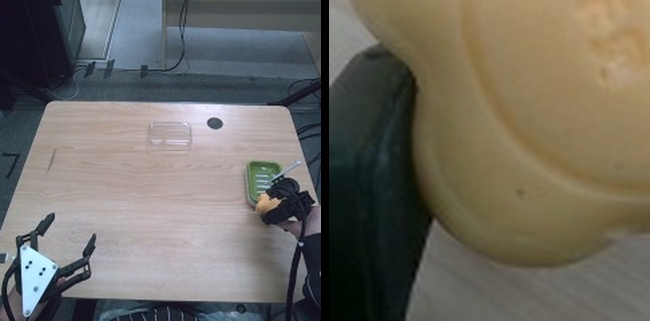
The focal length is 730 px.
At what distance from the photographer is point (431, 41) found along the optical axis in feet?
0.241

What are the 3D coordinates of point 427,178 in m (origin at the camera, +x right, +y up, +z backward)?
(-0.007, -0.002, -0.083)

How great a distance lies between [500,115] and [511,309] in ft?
0.312

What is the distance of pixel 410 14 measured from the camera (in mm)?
72

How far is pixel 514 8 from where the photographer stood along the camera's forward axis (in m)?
0.069

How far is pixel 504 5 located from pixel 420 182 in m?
0.025

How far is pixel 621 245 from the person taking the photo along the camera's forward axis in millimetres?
159

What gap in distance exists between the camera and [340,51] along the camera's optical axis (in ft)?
0.495

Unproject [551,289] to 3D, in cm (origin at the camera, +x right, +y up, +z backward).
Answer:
(1.4, -2.7, -16.1)

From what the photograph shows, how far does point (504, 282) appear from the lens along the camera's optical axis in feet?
0.528

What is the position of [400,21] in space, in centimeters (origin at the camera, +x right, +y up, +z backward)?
(-0.9, 1.4, -7.3)

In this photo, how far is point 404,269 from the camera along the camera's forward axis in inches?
3.26

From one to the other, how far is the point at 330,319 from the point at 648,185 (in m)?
0.034

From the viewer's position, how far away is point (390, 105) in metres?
0.081

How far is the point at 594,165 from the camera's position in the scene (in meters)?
0.074
